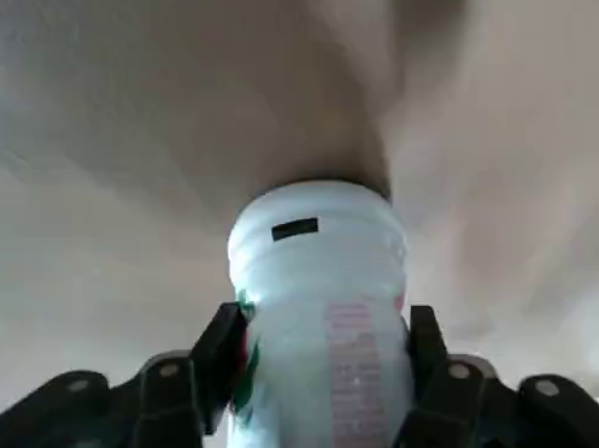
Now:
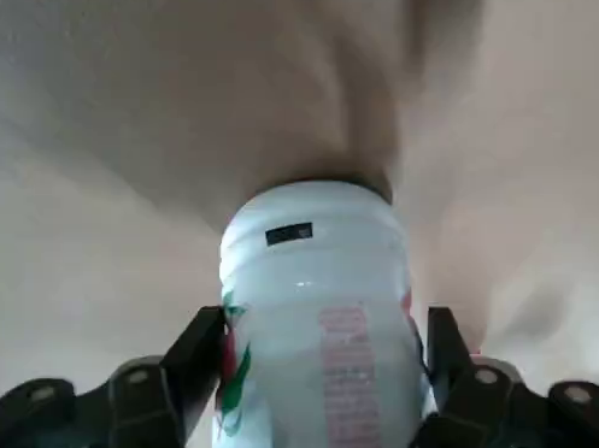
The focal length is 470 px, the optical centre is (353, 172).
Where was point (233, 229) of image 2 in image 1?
[240, 226]
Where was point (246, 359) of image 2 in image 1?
[255, 355]
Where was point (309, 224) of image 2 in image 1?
[314, 220]
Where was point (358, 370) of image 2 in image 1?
[363, 368]
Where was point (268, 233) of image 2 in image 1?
[274, 229]
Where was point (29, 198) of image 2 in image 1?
[33, 198]
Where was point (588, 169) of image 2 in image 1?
[590, 169]
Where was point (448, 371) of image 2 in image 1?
on the gripper
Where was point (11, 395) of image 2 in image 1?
on the gripper
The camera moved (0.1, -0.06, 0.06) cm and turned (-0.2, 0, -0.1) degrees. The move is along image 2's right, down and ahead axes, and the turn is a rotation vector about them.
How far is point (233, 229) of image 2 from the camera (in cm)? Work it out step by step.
In image 1: (240, 226)
Lens distortion: small
With the camera's turn undone = (240, 226) rotated by (0.2, 0, 0.1) degrees = (240, 224)
Shift in x = 240 − 233 = 7 px, too small to triangulate
Depth by eye ≈ 14.8 cm
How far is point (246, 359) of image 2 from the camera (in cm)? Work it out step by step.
In image 1: (255, 355)
Lens distortion: small
With the camera's turn undone = (255, 355) rotated by (0.2, 0, 0.1) degrees = (255, 353)
Shift in x = 255 − 246 = 9 px, too small to triangulate
Depth by eye ≈ 12.4 cm
